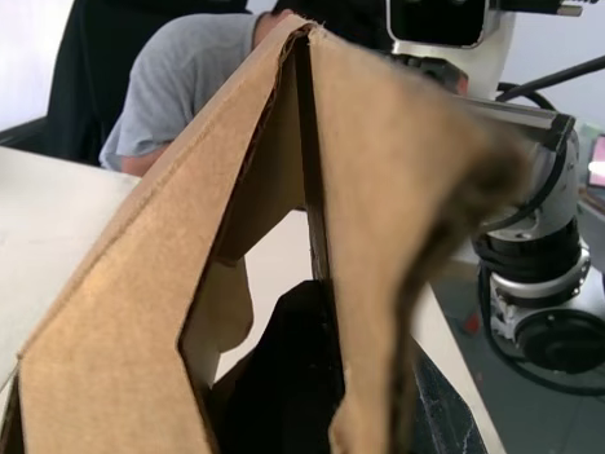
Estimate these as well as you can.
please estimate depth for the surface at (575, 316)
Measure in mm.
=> Somewhere near 332 mm.
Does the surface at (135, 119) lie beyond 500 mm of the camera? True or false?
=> true
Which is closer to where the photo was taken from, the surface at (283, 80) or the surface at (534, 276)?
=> The surface at (283, 80).
